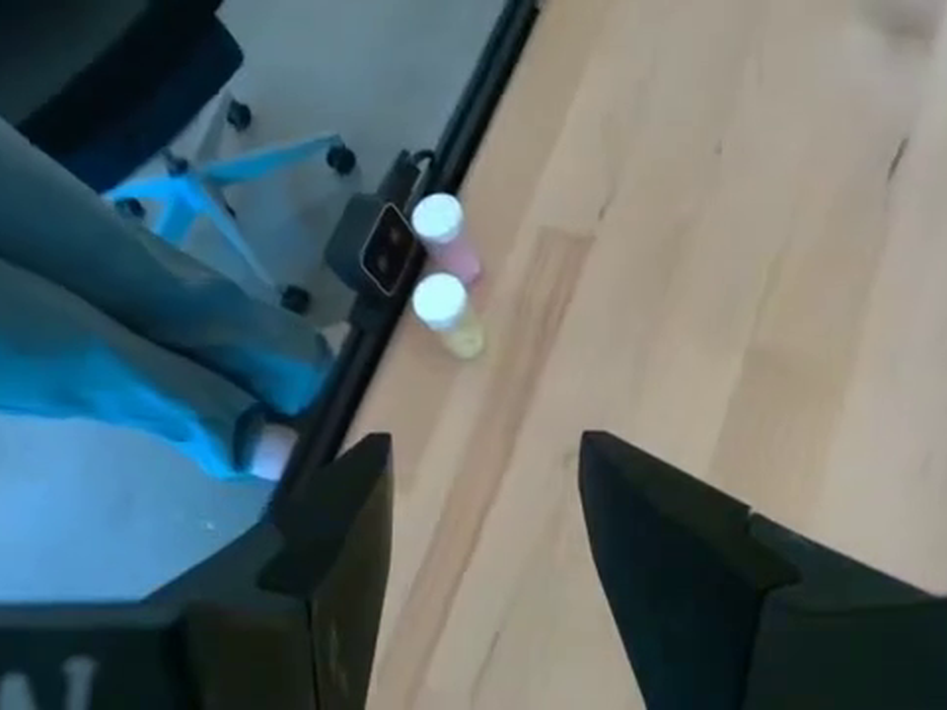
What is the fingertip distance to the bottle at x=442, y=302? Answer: 8.2 inches.
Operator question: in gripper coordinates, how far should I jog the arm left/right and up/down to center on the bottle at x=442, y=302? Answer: 0.3 inches left, then 1.4 inches down.
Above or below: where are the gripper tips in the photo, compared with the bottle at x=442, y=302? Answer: Below.
